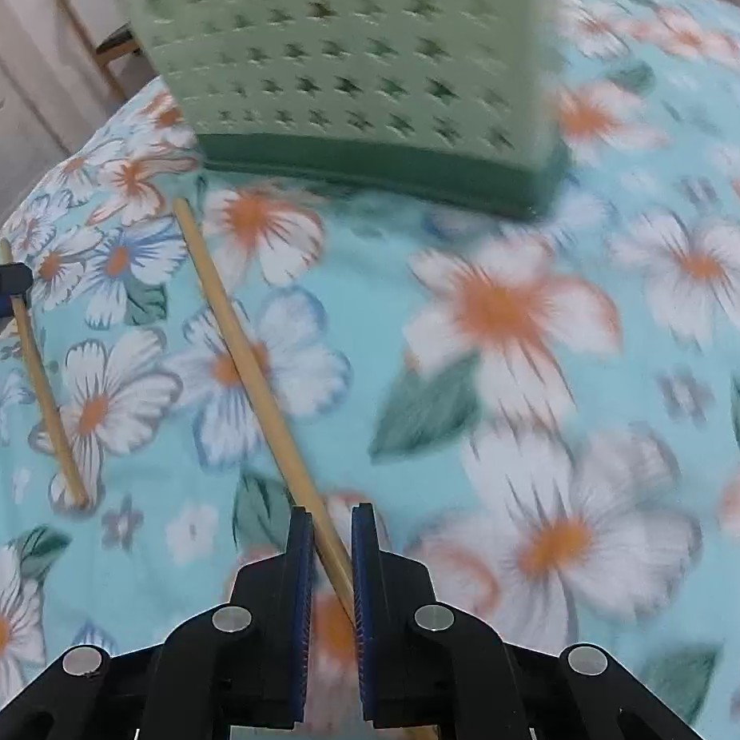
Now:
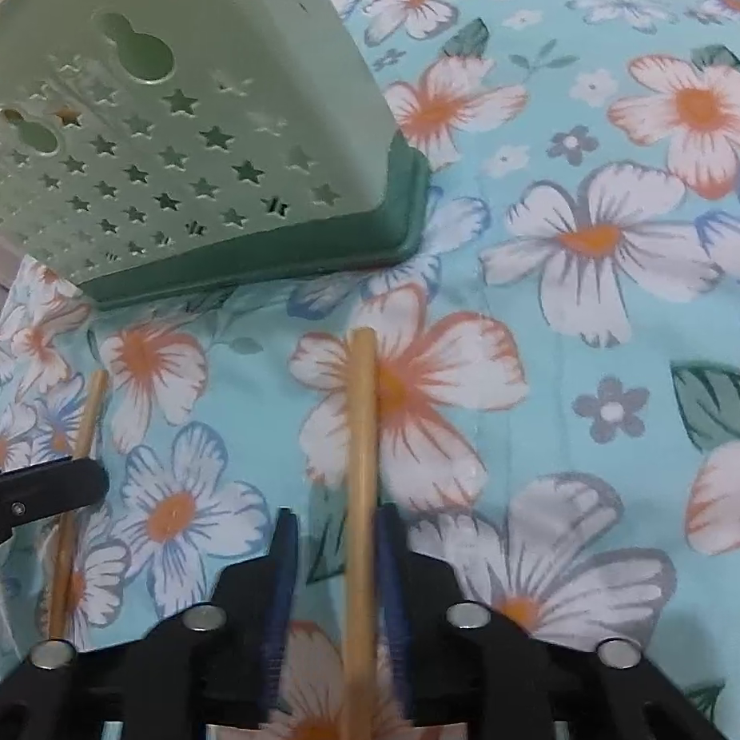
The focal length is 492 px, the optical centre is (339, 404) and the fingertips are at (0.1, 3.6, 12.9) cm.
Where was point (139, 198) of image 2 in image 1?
[322, 72]
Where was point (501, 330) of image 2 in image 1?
[608, 303]
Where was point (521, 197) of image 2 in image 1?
[644, 212]
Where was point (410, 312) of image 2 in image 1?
[536, 261]
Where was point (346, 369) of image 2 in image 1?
[468, 283]
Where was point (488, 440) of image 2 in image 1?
[580, 382]
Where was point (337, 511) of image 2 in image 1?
[424, 397]
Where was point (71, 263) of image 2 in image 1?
[206, 111]
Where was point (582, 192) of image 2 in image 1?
[696, 229]
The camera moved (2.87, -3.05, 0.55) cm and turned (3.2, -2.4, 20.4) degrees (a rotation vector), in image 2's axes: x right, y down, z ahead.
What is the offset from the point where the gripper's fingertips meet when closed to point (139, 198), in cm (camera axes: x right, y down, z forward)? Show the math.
Same point in image 1: (322, 72)
Lens distortion: significant, but it mostly cancels in the depth
With the camera's turn undone = (322, 72) rotated by (-3.2, 2.4, -20.4) degrees = (237, 133)
Disparity in x = 237 - 139 = 98 px
Pixels from centre = 237 - 339 = -102 px
Depth = (focal length * move right - pixels from centre * move ahead) / disparity = (492 * 2.87 - (-102) * 0.55) / 98 = (1412.04 - (-56.1)) / 98 = 1468.14 / 98 = 15.0 cm
Right of the camera ≈ -7.0 cm
Down from the camera ≈ -7.1 cm
From the fingertips = (right, down, depth) - fingertips = (-7.0, -7.1, 15.0) - (0.1, 3.6, 12.9) = (-7.1, -10.7, 2.1) cm
Is that point where the fingertips would close? no
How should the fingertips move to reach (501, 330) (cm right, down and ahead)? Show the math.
Same point in image 1: (608, 303)
Lens distortion: too large to triangulate
Depth by eye ≈ 12.0 cm
Right of the camera ≈ 4.1 cm
Down from the camera ≈ -1.9 cm
From the fingertips = (right, down, depth) - fingertips = (4.1, -1.9, 12.0) - (0.1, 3.6, 12.9) = (4.0, -5.5, -0.9) cm
Is that point where the fingertips would close? no
